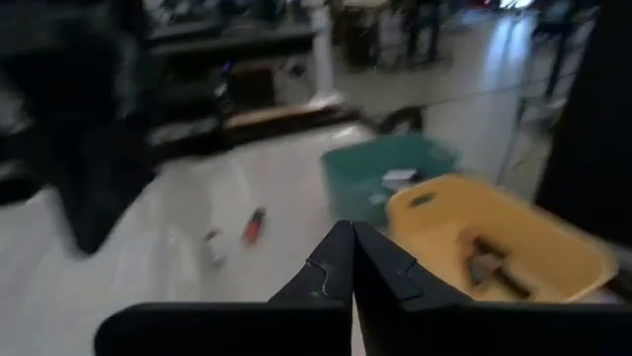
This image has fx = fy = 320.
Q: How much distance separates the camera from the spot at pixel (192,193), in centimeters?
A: 46.9
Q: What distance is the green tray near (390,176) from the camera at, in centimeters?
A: 43.8
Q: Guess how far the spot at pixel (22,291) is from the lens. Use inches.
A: 12.8
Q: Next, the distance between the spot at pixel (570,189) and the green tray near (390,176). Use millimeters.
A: 1357
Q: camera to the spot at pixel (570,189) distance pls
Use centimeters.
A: 136.8
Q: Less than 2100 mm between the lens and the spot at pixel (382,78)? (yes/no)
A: No
